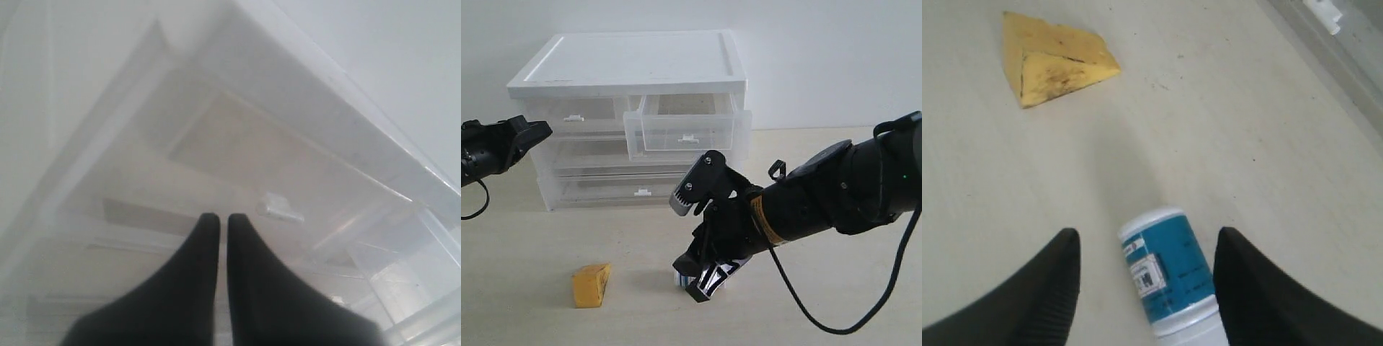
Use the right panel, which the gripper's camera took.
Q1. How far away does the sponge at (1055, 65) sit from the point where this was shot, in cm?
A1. 20.8

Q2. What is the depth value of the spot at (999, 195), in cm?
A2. 20.4

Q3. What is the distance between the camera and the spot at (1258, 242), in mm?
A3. 200

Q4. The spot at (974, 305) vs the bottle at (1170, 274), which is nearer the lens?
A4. spot at (974, 305)

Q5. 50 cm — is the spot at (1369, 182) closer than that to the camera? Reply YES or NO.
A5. YES

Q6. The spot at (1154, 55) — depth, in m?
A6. 0.250

